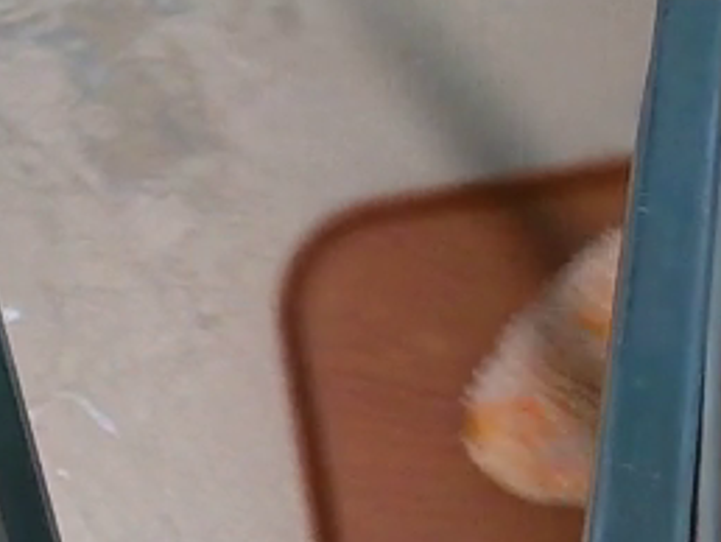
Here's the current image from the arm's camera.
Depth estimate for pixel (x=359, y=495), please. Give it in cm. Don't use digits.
thirty centimetres
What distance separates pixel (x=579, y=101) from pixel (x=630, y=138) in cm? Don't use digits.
two centimetres
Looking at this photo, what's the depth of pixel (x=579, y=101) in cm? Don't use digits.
thirty-four centimetres
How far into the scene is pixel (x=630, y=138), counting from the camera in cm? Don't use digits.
thirty-four centimetres
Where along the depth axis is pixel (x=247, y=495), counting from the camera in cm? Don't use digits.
thirty centimetres
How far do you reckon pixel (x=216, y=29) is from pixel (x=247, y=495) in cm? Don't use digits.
fourteen centimetres
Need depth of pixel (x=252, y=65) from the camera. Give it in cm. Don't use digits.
thirty-four centimetres
